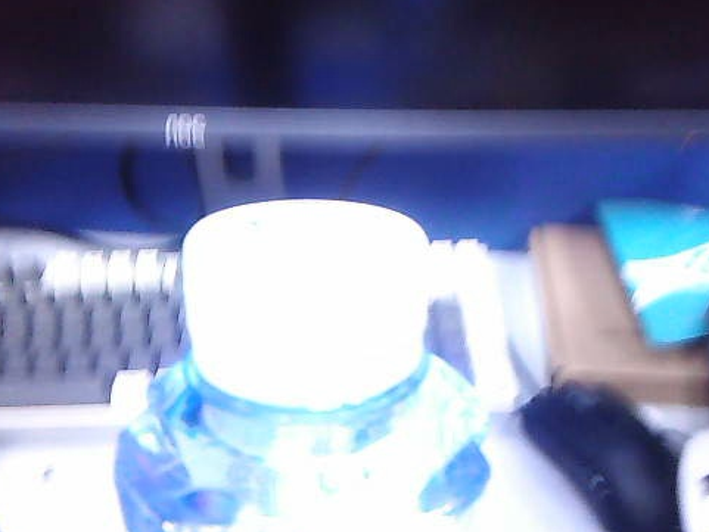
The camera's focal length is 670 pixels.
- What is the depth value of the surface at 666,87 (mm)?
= 357
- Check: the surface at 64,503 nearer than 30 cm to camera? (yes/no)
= No
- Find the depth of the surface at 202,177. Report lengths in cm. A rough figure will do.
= 52
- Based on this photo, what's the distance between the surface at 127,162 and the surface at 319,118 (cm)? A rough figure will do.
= 25
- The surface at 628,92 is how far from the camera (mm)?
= 360
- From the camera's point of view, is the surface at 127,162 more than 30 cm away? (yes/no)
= Yes
